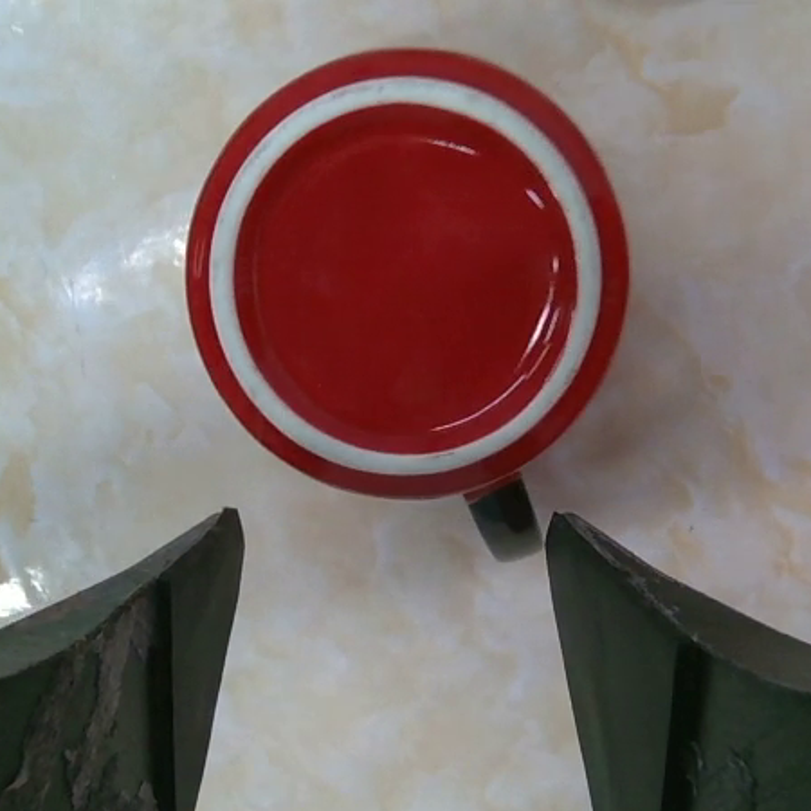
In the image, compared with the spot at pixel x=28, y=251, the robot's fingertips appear lower.
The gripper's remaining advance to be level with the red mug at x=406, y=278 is 2.3cm.
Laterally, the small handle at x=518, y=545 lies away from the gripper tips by 3.6cm to the right.
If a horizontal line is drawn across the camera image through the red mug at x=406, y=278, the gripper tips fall below it.
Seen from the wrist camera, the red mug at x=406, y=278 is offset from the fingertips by 0.3cm to the right.
